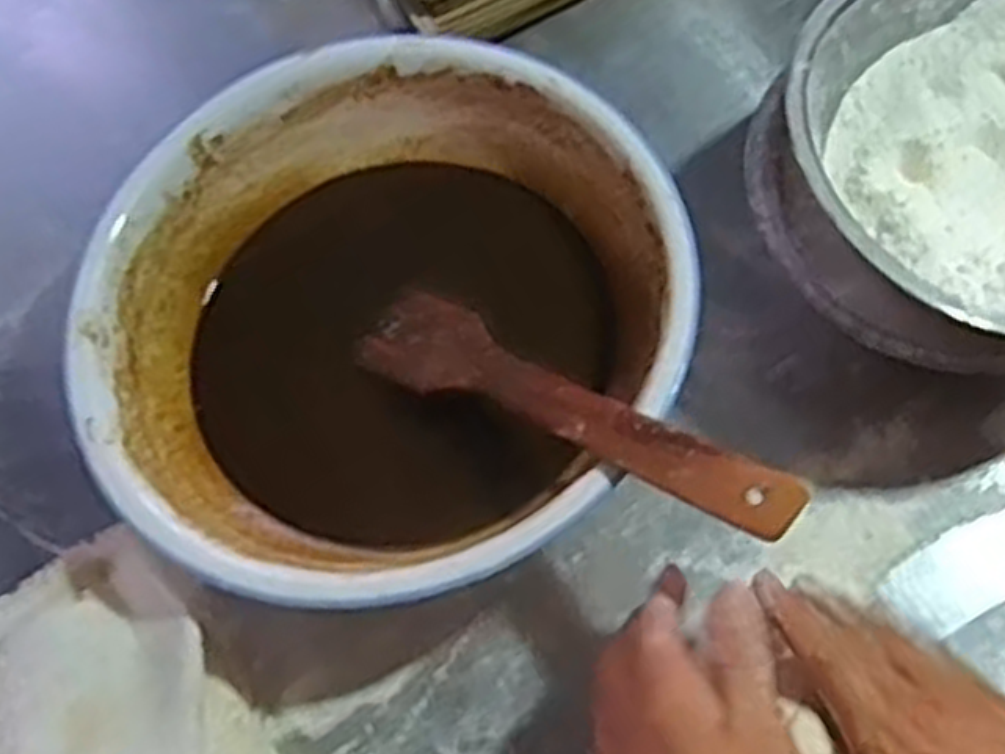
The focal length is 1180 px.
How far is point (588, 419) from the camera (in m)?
0.469
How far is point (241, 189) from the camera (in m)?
0.468
